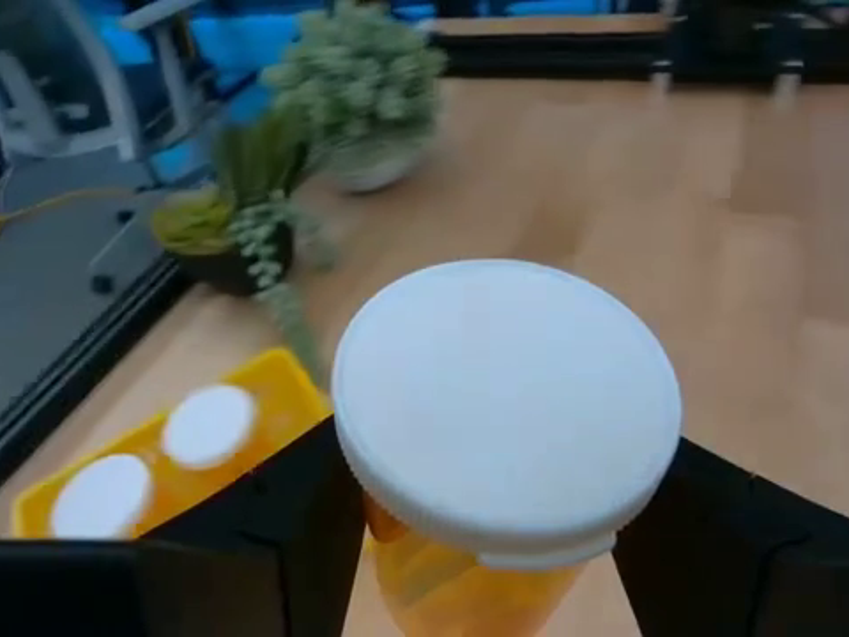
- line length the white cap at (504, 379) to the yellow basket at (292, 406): 251 millimetres
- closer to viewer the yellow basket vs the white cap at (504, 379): The white cap
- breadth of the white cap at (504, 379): 43 millimetres
